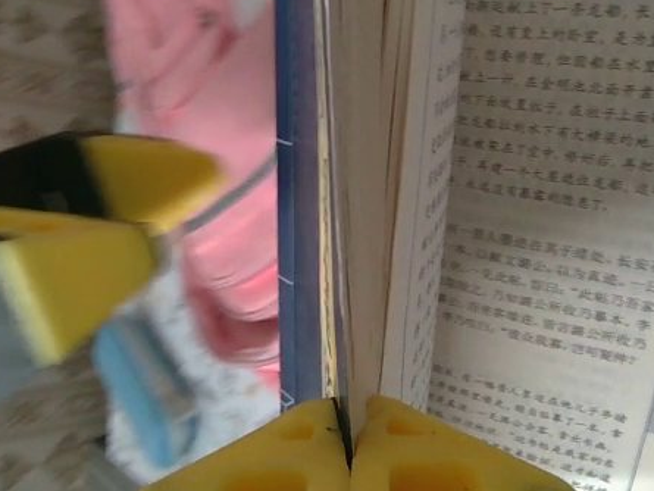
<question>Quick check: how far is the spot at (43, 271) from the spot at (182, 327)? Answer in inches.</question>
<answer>I get 17.7 inches.</answer>
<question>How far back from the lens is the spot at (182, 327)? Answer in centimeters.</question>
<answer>The spot at (182, 327) sits about 58.1 centimeters away.</answer>
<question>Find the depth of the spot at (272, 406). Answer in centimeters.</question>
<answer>Roughly 46.2 centimeters from the viewpoint.</answer>
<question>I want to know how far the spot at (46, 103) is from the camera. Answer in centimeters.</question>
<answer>74.3 centimeters from the camera.</answer>
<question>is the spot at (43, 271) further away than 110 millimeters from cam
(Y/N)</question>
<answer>Y</answer>
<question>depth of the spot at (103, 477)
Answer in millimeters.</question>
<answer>About 744 millimeters.</answer>
